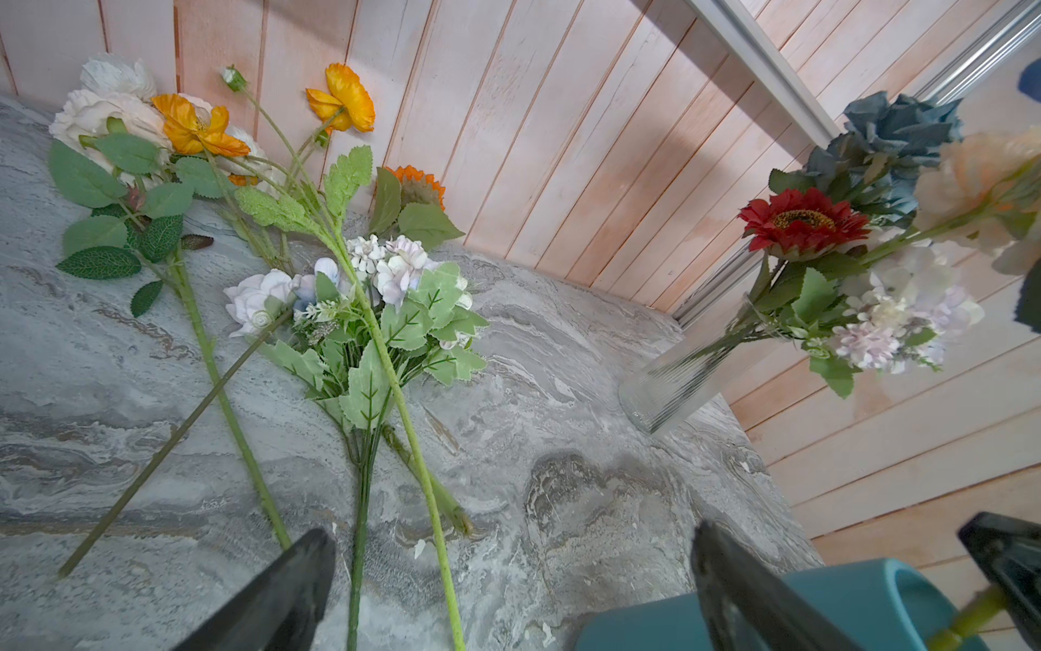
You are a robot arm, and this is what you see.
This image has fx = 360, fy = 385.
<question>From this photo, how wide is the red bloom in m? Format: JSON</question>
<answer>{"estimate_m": 0.087}</answer>
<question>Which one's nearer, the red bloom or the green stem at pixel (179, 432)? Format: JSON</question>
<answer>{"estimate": "green stem"}</answer>
